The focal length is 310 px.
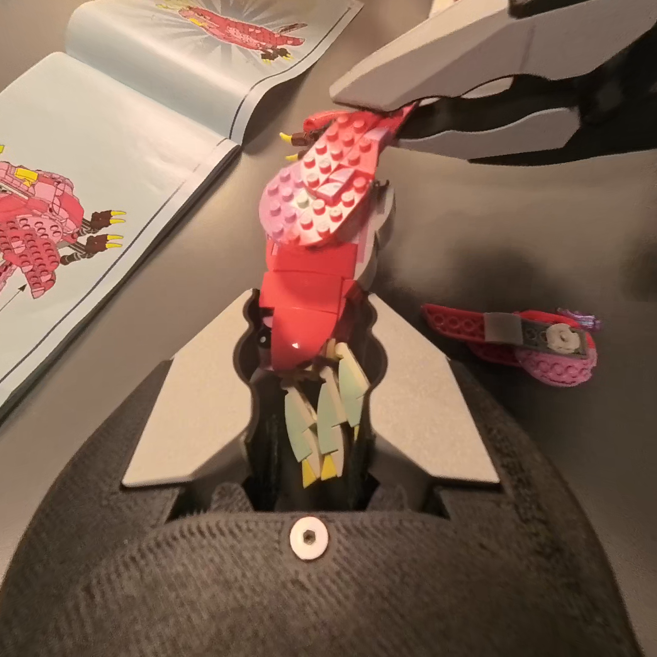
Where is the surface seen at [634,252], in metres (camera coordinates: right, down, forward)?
(0.202, -0.051, 0.217)

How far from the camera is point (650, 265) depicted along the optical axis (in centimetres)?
21.6

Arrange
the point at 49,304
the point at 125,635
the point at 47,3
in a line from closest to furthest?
the point at 125,635 → the point at 49,304 → the point at 47,3

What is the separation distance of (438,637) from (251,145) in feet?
0.735

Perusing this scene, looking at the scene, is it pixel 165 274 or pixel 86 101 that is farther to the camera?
pixel 86 101

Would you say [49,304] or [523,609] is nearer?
[523,609]

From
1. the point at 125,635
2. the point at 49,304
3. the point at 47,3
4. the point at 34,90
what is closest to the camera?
the point at 125,635

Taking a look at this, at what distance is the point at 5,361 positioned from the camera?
0.413 ft

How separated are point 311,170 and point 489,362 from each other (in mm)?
133

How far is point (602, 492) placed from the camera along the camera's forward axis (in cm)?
16.0

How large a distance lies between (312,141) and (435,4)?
6.3 centimetres

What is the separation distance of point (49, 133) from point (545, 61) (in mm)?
237

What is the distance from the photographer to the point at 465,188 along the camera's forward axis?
210mm

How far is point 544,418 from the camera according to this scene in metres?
0.167

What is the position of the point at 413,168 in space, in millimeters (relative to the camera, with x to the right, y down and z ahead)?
(55, -106, 208)

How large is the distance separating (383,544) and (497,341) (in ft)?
0.456

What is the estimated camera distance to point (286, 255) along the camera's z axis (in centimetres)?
13.0

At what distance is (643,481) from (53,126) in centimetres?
36.7

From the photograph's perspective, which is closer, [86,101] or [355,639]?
[355,639]

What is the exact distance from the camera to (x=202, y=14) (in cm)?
21.8

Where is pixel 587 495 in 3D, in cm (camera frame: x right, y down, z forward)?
(12.4, 8.0, 15.8)

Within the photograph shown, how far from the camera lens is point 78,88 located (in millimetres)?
177

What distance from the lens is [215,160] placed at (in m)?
0.175
